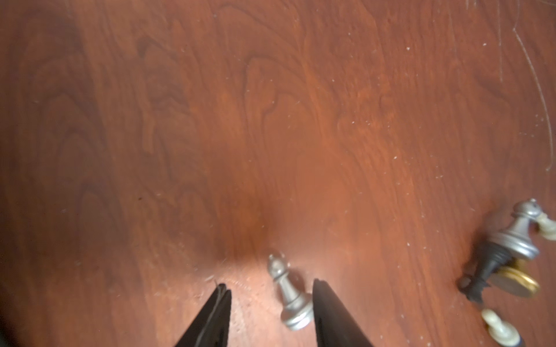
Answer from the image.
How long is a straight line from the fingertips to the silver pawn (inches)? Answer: 2.1
